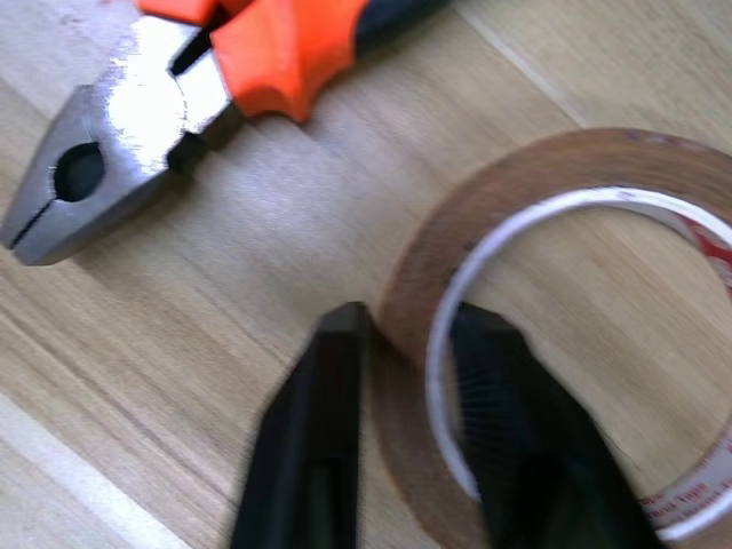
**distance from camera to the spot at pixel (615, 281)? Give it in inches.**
approx. 4 inches

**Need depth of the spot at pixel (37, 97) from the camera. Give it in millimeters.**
approx. 101 millimeters

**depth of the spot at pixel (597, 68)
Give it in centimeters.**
approx. 11 centimeters

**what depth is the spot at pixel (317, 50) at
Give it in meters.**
approx. 0.09 meters

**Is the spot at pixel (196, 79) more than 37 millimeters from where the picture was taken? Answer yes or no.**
yes

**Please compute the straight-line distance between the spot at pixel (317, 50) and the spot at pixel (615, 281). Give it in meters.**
approx. 0.09 meters

